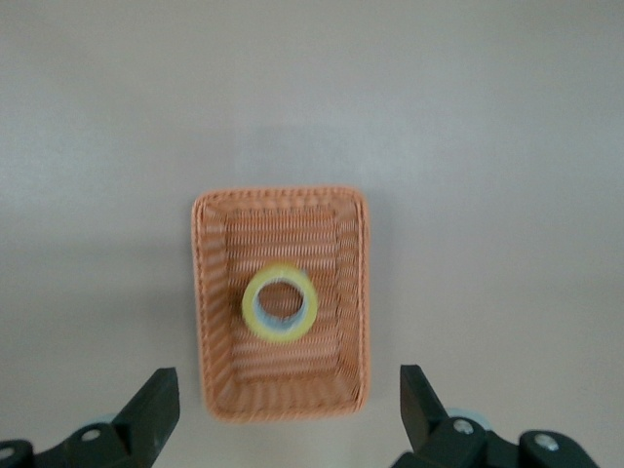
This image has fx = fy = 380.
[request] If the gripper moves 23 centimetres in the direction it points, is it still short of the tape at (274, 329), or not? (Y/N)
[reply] Y
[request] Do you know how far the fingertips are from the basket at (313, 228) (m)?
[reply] 0.414 metres
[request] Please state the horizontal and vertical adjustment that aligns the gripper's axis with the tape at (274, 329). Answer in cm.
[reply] left 4.5 centimetres; down 12.5 centimetres
